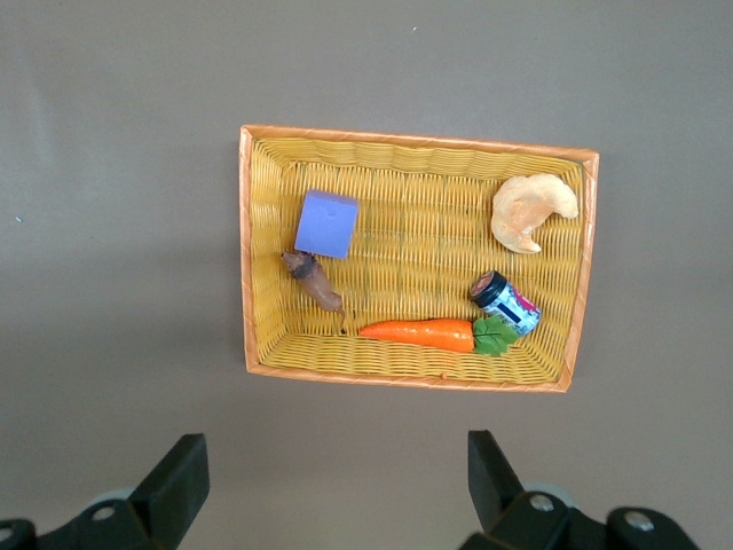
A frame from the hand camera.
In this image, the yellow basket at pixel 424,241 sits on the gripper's right.
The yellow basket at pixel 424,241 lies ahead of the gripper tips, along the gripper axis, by 40.0 centimetres.
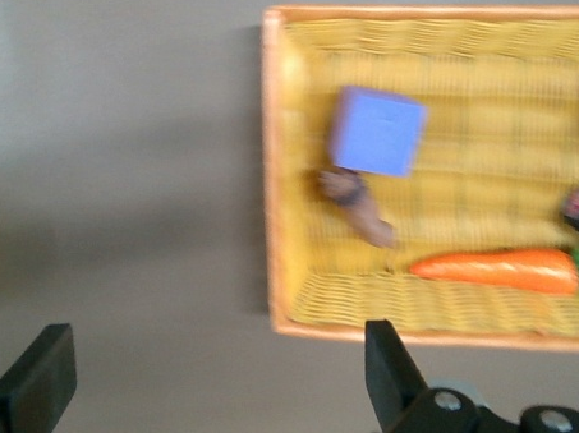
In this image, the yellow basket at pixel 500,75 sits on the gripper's right.
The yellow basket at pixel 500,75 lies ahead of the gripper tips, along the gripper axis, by 29.4 centimetres.
